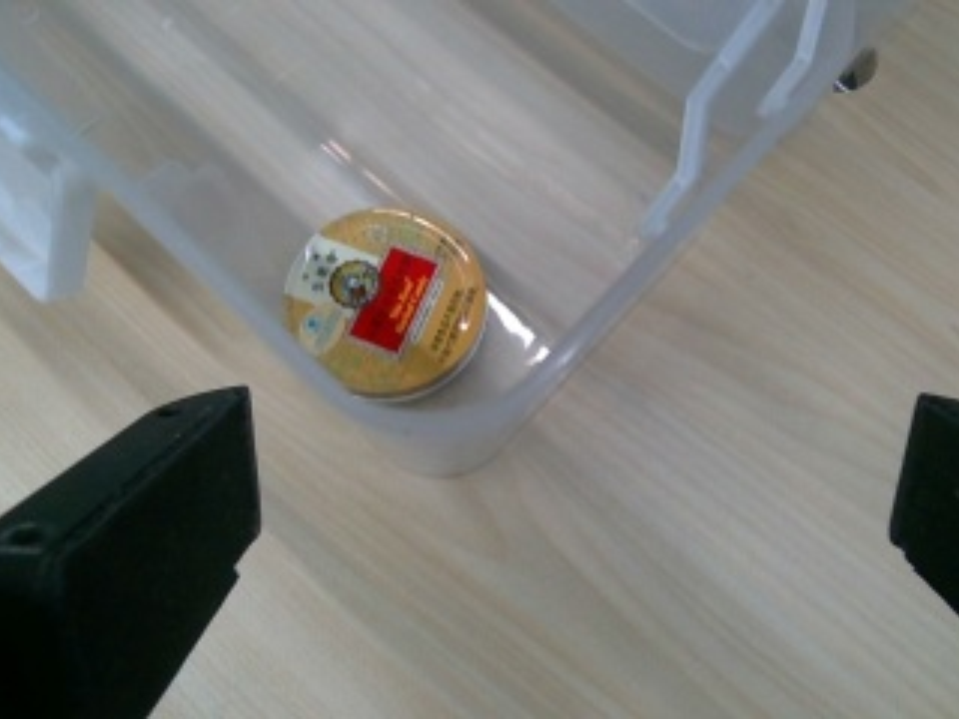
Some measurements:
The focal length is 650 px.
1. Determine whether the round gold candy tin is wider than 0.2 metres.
Nope.
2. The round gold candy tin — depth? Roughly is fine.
I'd estimate 0.23 metres.
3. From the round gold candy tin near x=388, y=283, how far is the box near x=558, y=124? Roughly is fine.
Just about 0.11 metres.
